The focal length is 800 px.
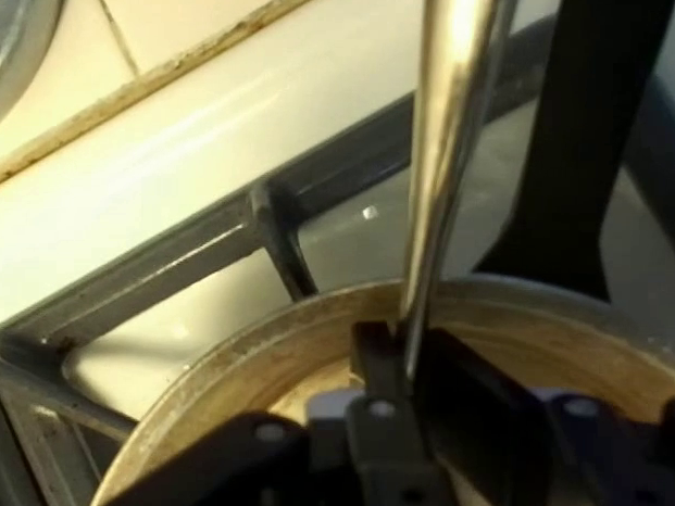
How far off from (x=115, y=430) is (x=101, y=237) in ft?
0.229

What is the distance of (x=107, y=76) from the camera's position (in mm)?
267

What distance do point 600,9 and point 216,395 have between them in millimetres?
112

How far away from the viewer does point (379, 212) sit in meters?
0.262

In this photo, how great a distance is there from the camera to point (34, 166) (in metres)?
0.274

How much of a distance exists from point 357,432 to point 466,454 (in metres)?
0.028

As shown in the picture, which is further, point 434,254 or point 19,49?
point 19,49

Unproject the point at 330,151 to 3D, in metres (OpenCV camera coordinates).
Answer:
(-0.003, -0.033, 0.260)

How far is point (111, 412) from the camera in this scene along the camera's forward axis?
0.785 ft

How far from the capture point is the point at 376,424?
0.122 meters

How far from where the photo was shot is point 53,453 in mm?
255

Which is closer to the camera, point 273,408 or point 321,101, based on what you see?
point 273,408

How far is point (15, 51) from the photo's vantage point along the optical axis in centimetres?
25.1

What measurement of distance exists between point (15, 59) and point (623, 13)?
0.184m

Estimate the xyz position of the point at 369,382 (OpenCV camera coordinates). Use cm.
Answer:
(0.5, 2.3, 14.2)

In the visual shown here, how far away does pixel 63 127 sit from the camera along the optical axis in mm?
271

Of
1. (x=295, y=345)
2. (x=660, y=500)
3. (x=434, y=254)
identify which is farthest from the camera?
(x=295, y=345)
